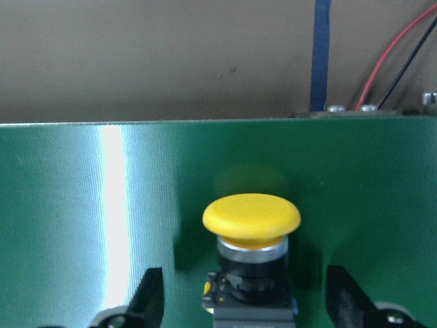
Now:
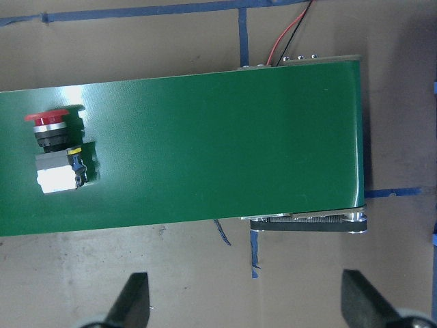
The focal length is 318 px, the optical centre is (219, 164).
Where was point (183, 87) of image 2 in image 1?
[195, 144]
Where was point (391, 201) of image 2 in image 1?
out of view
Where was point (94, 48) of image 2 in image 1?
[52, 45]
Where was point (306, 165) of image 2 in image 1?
out of view
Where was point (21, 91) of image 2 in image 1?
out of view
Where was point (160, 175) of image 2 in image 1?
hidden
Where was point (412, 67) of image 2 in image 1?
out of view
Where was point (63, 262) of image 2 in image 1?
out of view
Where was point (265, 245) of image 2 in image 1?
out of view
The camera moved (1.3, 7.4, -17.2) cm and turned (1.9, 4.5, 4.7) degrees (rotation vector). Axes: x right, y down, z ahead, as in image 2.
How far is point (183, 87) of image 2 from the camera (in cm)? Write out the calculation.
Same point in image 1: (195, 144)
Lens distortion: small
Without the rotation = (195, 144) rotated by (-1.9, -4.5, -4.7) degrees = (169, 158)
Shift in y = 158 - 87 = 71 px
Pixels from centre = 158 - 164 = -6 px
Depth = (focal length * move down - pixels from centre * move ahead) / shift = (318 * 7.4 - (-6) * (-17.2)) / 71 = (2353.2 - 103.2) / 71 = 2250 / 71 = 31.7 cm
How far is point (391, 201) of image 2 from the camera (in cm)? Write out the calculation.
Same point in image 1: out of view, so can't triangulate
Depth by eye ≈ 40.4 cm
